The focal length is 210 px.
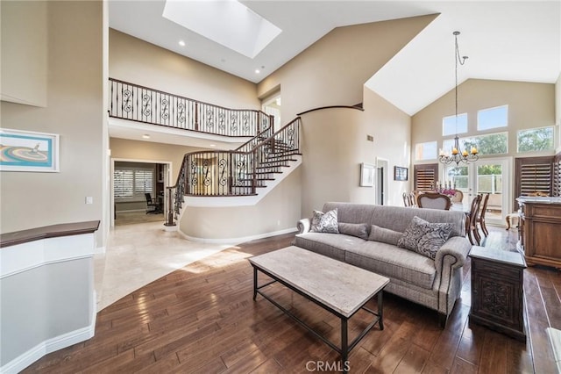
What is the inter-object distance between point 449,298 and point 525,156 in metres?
6.69

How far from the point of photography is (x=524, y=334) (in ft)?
5.71

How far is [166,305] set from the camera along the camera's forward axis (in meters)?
2.38

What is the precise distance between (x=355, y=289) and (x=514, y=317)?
138 cm

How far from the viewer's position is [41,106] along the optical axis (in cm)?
318

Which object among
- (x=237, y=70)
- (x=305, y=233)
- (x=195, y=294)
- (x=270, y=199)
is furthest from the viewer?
(x=237, y=70)

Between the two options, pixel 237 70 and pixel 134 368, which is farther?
pixel 237 70

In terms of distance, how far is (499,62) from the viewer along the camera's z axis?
17.6 ft

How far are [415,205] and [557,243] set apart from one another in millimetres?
2786

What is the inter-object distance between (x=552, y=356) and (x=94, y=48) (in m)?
6.62

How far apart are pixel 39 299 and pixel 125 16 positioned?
7323 millimetres

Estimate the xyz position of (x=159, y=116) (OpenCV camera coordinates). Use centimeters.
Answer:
(-388, -227, 679)

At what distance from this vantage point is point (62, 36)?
3295 millimetres

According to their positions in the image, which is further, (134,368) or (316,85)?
(316,85)

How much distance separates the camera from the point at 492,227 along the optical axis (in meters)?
6.11

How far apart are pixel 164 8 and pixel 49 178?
5.12 metres

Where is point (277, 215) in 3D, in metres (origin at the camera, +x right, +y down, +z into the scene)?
(-0.08, 0.74, 5.51)

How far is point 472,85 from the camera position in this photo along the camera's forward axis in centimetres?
674

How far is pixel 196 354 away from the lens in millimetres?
1688

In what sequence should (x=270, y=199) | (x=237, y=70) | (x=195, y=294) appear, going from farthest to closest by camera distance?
(x=237, y=70) > (x=270, y=199) > (x=195, y=294)

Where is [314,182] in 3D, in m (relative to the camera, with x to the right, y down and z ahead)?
(0.93, -0.13, 5.81)

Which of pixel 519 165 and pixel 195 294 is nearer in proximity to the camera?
pixel 195 294

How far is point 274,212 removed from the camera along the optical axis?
5445 mm
